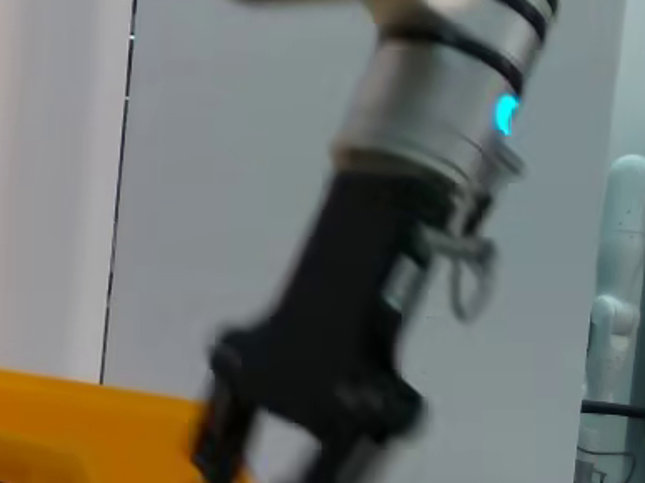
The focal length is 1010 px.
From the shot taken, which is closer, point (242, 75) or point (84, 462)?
point (84, 462)

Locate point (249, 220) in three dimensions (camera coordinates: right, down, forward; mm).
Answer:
(-61, -17, 838)

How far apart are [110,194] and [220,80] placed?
5.35 inches

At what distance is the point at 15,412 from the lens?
564 mm

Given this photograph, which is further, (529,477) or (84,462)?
(529,477)

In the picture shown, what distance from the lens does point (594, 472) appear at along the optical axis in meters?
2.342

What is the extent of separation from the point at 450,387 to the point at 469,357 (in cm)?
2.8

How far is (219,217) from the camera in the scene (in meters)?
0.845

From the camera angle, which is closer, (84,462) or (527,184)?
(84,462)

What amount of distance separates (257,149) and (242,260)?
93 millimetres

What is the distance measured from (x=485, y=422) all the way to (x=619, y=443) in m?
1.659

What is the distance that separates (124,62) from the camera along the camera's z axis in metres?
0.865

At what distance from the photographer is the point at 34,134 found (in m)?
0.761

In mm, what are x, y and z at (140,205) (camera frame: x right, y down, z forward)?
(-156, -31, 863)

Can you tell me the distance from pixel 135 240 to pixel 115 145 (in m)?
0.083

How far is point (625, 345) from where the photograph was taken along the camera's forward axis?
2.302 metres

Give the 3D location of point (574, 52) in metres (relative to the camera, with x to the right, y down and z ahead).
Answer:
(0.187, -0.141, 0.782)

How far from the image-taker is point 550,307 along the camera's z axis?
781mm

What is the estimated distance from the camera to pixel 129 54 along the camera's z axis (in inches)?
34.21

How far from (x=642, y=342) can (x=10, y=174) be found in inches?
78.61

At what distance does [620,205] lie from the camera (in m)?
2.287
